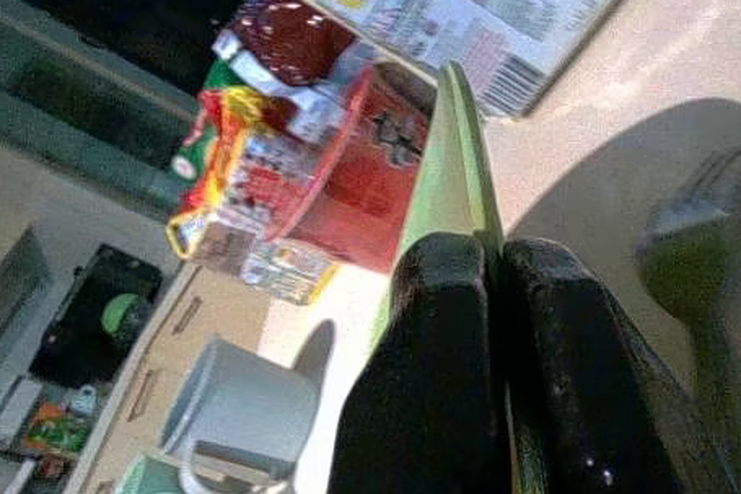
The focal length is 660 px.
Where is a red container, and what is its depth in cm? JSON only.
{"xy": [349, 212], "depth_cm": 37.7}
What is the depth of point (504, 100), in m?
0.355
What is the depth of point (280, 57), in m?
0.440
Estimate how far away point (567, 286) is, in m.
0.078
